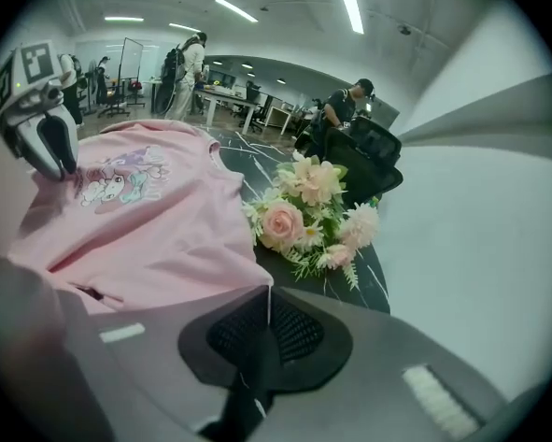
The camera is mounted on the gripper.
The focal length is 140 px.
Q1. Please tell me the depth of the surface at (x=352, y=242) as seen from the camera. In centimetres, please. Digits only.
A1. 17.7

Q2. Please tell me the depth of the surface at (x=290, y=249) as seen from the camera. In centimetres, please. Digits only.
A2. 16.6

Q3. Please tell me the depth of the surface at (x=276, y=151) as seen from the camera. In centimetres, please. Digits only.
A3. 46.2

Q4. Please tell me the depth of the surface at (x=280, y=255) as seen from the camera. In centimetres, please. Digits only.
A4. 18.0

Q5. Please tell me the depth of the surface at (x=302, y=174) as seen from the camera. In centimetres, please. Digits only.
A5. 18.1

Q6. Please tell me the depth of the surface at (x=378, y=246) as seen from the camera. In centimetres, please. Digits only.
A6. 89.3

